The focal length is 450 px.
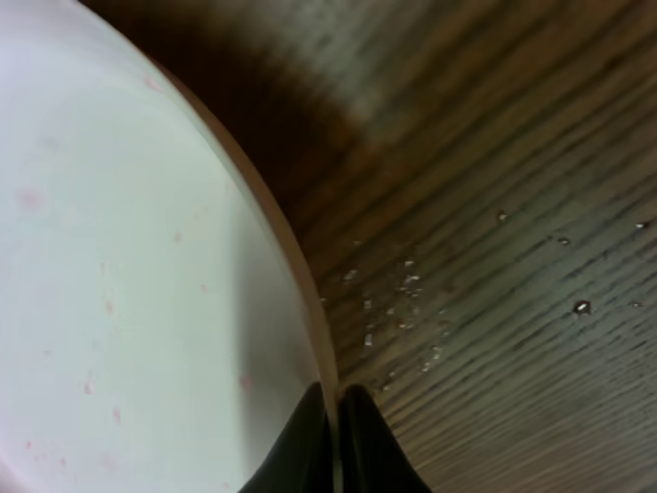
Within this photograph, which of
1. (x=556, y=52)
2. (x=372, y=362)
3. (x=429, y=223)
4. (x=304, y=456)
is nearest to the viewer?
(x=304, y=456)

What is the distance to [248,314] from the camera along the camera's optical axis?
0.103m

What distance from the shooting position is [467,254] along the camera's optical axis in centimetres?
12.7

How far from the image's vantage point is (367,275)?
136 millimetres

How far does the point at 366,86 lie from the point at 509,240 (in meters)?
0.058

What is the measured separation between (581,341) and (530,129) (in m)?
0.069

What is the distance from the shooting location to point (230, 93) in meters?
0.120

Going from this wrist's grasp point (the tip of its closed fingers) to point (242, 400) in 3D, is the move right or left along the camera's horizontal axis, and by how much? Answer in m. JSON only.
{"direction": "left", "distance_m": 0.022}

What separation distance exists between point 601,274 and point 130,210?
0.127 metres

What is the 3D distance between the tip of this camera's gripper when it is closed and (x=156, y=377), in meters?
0.051

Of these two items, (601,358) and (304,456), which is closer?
(304,456)

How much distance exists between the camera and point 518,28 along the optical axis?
10.2 centimetres

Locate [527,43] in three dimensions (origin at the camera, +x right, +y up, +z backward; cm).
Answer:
(4.7, 4.8, -10.3)

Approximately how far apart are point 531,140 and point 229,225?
0.078 m

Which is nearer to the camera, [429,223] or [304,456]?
[304,456]

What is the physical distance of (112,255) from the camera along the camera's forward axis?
11.2 centimetres

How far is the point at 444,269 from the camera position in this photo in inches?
5.15

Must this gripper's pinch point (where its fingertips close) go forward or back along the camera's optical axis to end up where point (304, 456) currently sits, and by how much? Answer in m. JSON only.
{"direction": "back", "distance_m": 0.032}

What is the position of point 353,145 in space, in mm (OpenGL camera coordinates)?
(7, 27, -120)

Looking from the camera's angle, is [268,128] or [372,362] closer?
[268,128]

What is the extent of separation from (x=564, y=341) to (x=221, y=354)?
0.103 metres

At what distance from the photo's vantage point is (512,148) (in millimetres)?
113

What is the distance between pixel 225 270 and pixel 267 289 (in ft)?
0.036

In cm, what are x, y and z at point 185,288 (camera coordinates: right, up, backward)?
(-3.4, -1.0, -10.7)

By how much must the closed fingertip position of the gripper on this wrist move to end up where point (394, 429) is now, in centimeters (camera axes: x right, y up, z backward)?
(2.3, -3.2, -6.6)

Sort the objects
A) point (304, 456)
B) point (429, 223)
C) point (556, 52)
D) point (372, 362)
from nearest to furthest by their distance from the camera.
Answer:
point (304, 456) → point (556, 52) → point (429, 223) → point (372, 362)

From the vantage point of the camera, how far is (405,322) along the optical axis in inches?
5.54
